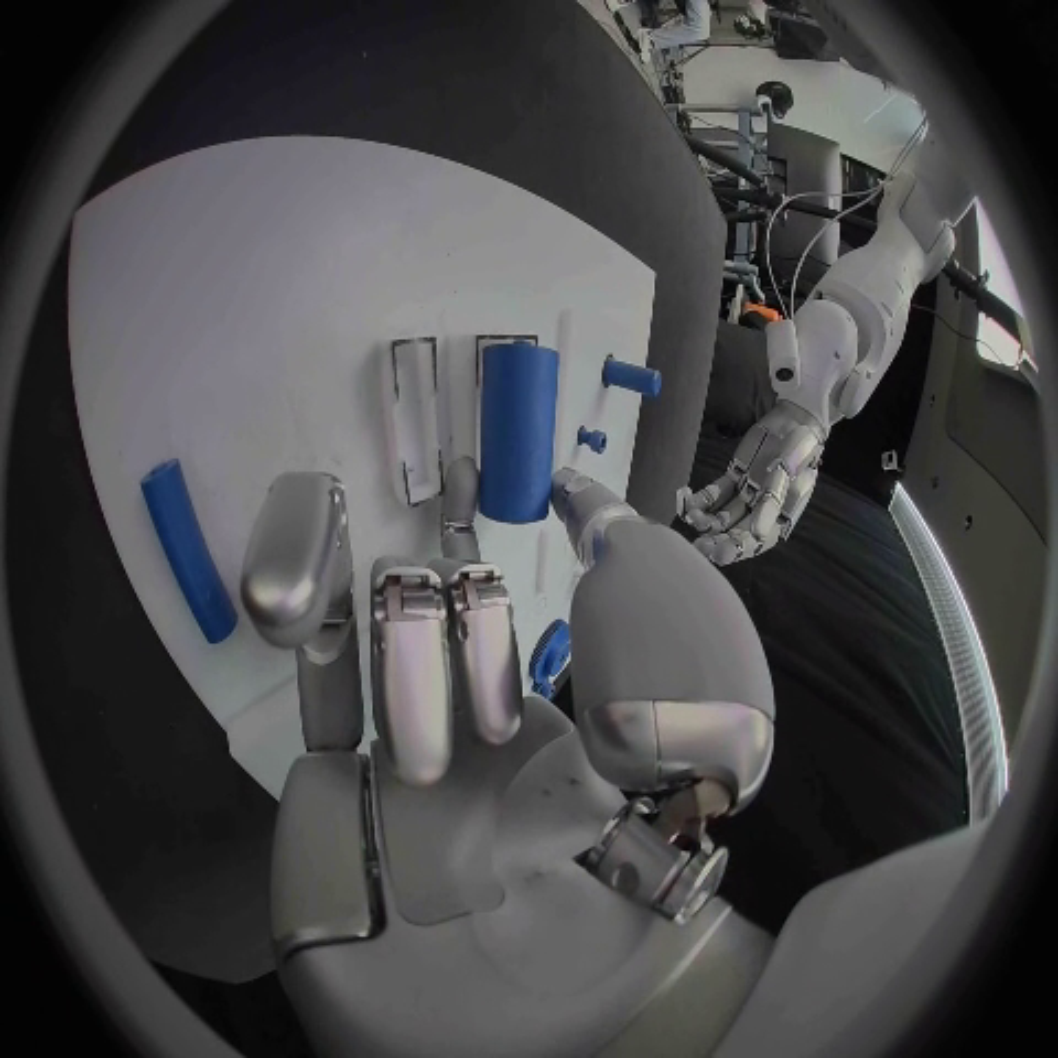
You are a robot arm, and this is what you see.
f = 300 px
From the viewpoint of this photo, the thick blue cylinder at column 519, row 380 is 112 mm away.
Measured across, the thick blue cylinder at column 519, row 380 comes to 30 mm.
